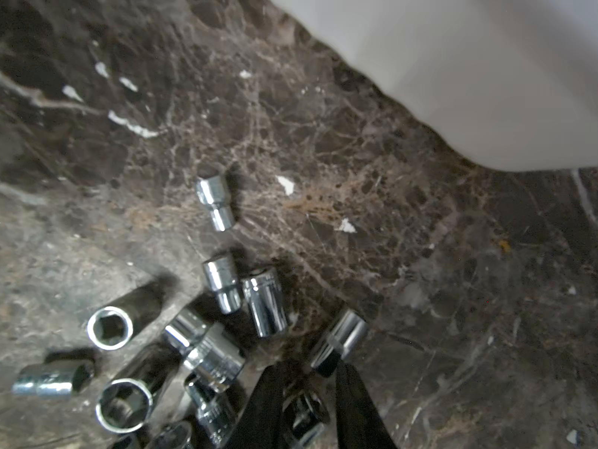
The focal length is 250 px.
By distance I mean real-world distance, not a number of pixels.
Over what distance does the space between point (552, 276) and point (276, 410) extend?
0.129 m

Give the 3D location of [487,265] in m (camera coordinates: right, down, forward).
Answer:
(0.082, 0.017, 0.107)

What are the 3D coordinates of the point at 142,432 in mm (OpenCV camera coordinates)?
(-62, 77, 100)

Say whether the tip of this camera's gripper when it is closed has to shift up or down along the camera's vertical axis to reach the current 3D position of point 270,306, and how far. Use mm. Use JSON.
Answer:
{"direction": "up", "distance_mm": 24}

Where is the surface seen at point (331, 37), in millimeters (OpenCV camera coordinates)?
(10, -56, 81)

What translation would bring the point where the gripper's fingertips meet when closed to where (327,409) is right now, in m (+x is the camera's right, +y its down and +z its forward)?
(0.008, 0.020, 0.010)

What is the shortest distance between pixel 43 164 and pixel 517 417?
218 mm

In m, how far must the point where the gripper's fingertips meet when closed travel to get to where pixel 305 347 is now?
0.010

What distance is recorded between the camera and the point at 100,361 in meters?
0.098

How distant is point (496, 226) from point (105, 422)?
0.159 meters

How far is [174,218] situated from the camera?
97 millimetres

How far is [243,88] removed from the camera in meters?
0.096

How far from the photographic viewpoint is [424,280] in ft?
0.345

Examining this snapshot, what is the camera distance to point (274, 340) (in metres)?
0.102

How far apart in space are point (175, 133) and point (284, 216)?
0.049 metres

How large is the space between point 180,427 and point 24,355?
6.3 cm

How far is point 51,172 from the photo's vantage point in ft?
0.306

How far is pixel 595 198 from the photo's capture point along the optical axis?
0.357 ft

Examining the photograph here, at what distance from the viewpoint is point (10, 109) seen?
0.300ft

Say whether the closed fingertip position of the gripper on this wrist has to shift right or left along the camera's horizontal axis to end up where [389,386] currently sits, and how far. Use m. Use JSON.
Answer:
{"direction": "right", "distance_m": 0.036}

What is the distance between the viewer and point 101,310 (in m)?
0.079
